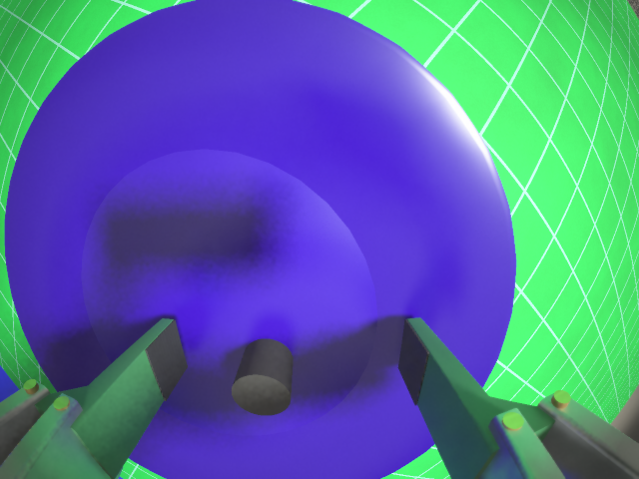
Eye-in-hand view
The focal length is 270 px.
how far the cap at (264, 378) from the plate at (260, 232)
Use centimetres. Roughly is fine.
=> It's about 4 centimeters.
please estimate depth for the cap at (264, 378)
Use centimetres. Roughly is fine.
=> Approximately 7 centimeters.
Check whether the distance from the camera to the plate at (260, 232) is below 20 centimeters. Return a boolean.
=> True
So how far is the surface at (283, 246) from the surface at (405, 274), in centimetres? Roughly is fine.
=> Just about 4 centimeters.
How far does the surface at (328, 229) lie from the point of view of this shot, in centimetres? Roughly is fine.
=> Estimated at 8 centimeters.
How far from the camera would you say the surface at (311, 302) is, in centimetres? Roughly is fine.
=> Roughly 9 centimeters.
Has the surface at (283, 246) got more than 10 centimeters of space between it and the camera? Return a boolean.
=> False
